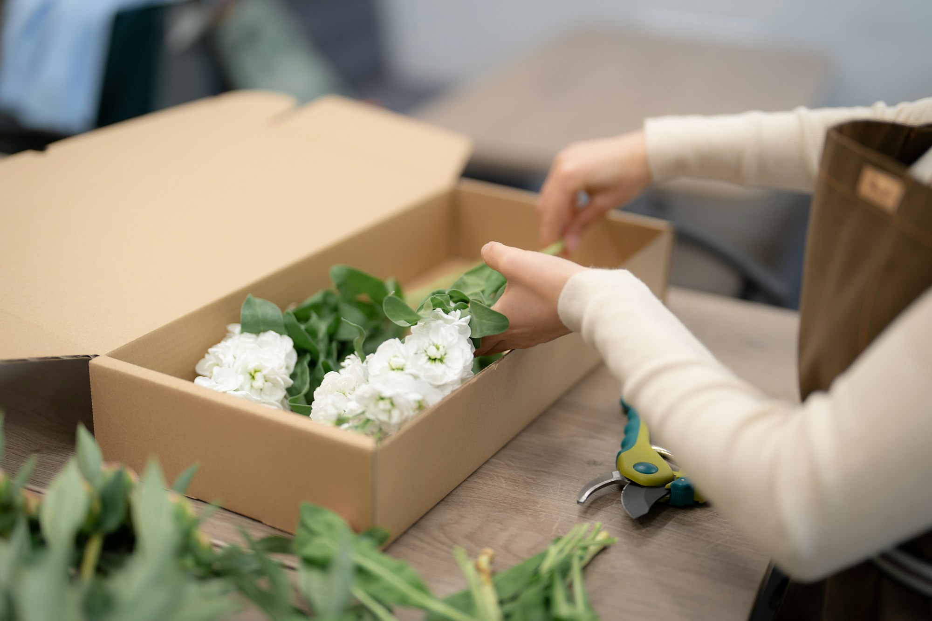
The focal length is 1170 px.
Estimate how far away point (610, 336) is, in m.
0.823
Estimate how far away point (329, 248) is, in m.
1.140
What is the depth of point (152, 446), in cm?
91.3
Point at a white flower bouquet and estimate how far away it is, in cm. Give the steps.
Position in the image: (357, 351)
Edge pixels: (195, 381), (505, 325)
Apparent span = sqrt((505 - 195)^2 + (381 - 325)^2) = 315 px
True span: about 25.4 cm
Distance = focal length * true span / apparent span = 1170 * 25.4 / 315 = 94.3 cm
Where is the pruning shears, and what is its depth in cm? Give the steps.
Position in the image: (643, 473)
Edge pixels: (619, 450), (688, 505)
Apparent span = sqrt((688 - 619)^2 + (505 - 450)^2) = 88 px
True span: about 7.1 cm
Distance = focal length * true span / apparent span = 1170 * 7.1 / 88 = 94.4 cm
